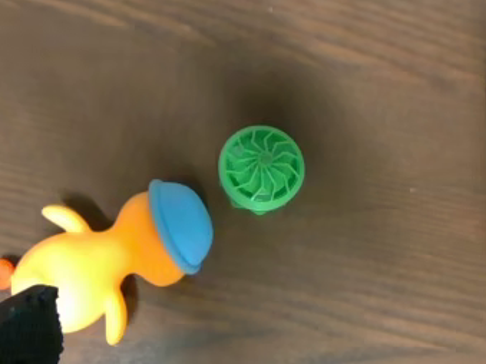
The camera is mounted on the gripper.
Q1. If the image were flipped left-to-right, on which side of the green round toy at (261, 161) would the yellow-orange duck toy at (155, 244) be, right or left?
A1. Right

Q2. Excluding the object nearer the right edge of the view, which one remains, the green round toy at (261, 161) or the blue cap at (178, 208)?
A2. The blue cap

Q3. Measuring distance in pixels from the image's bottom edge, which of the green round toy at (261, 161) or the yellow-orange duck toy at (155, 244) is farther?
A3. The green round toy

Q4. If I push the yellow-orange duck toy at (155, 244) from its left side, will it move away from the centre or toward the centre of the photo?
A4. Toward the centre

